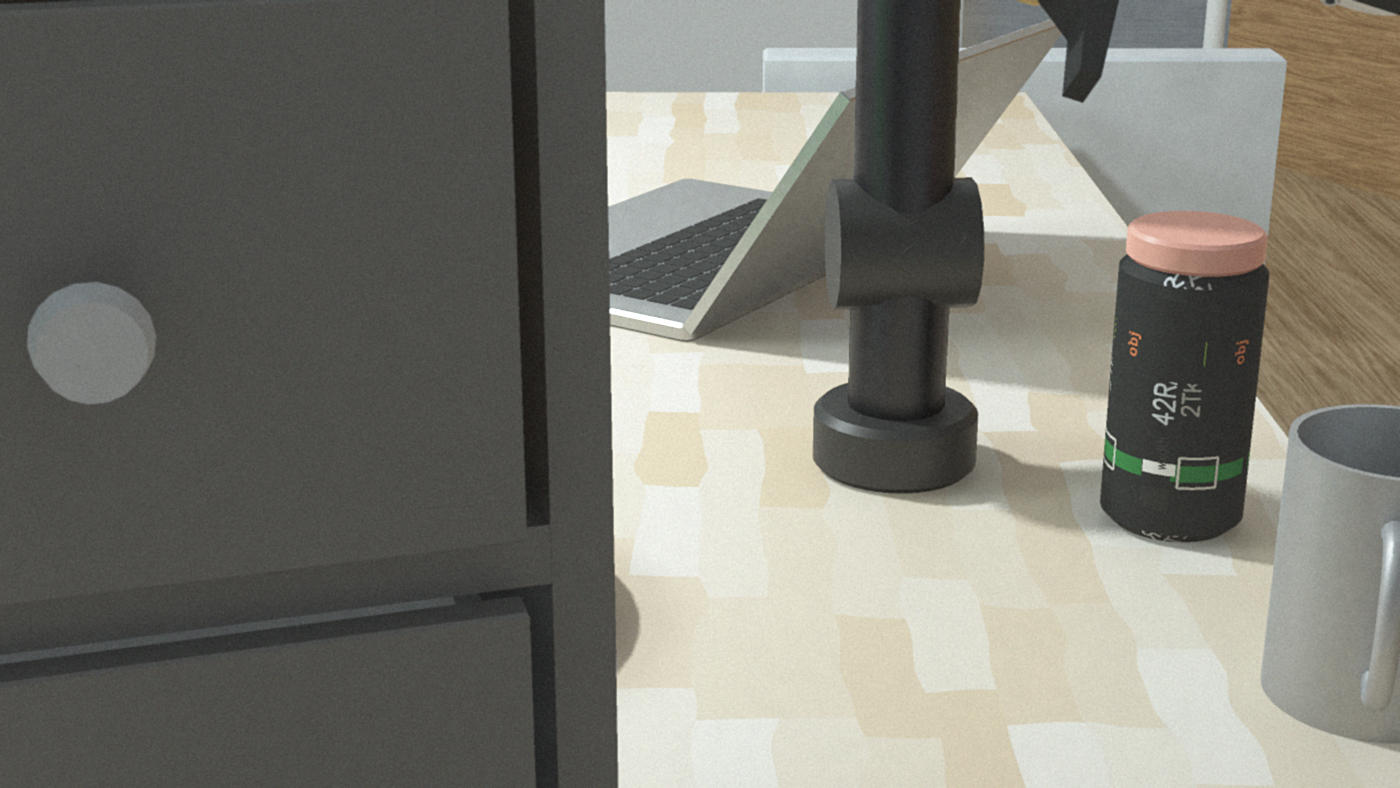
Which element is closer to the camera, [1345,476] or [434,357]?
[434,357]

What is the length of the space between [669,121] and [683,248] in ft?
1.56

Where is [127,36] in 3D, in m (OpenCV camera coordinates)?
(-0.129, -0.081, 0.430)

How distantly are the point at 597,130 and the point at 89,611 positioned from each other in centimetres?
17.8

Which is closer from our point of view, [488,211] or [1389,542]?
[488,211]

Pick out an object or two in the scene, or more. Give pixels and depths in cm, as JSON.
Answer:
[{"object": "mug", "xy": [1338, 575], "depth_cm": 74.3}]

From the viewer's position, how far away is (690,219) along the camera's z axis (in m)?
1.45

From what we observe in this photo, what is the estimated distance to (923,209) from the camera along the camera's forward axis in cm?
95.3

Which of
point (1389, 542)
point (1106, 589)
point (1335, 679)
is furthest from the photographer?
point (1106, 589)

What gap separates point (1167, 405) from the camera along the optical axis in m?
0.91

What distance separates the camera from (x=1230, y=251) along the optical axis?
879 millimetres

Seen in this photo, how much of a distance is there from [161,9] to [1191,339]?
583 mm

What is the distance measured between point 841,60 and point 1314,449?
1.25 meters

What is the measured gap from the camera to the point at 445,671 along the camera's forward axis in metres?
0.51

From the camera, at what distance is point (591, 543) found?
0.52 meters

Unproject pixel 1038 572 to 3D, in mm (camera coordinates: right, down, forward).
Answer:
(161, 85, 902)

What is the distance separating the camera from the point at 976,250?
95.3 cm

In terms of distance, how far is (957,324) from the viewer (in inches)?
49.14
